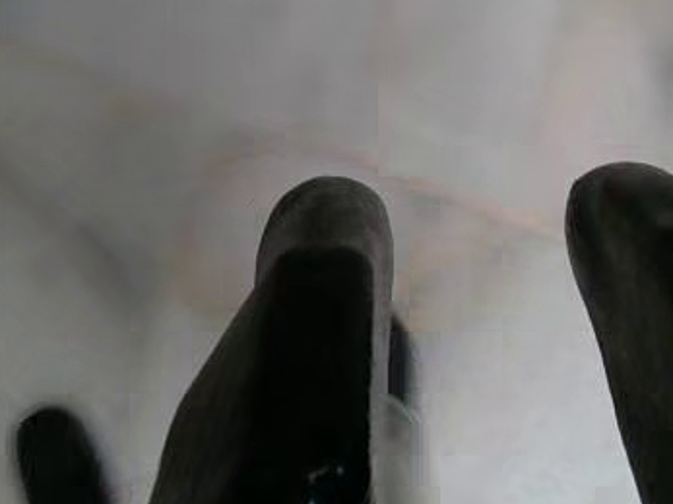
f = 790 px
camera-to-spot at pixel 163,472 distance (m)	0.065
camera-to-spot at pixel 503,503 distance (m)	0.641
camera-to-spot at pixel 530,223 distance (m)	0.632
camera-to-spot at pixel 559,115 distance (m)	0.627
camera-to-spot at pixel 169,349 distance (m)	0.655
